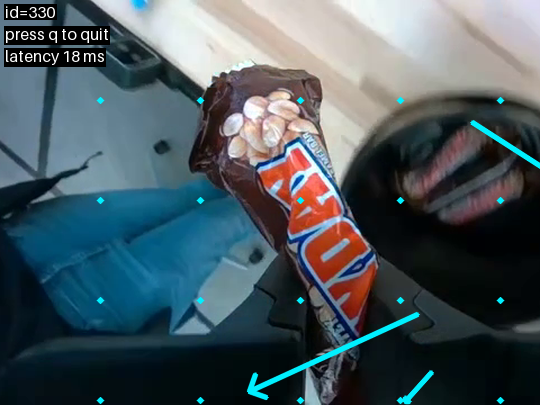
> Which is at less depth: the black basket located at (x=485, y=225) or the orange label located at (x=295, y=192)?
the orange label
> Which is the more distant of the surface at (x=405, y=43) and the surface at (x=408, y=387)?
the surface at (x=405, y=43)
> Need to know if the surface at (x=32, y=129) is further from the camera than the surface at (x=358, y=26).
yes
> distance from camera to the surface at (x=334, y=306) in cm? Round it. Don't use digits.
eight centimetres
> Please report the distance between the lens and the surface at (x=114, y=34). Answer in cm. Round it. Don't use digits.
forty centimetres
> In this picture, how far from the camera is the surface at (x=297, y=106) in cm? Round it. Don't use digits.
nine centimetres
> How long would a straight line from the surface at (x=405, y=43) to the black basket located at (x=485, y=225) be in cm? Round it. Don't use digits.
sixteen centimetres
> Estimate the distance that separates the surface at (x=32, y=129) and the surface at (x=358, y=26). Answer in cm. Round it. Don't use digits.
two hundred thirty-one centimetres
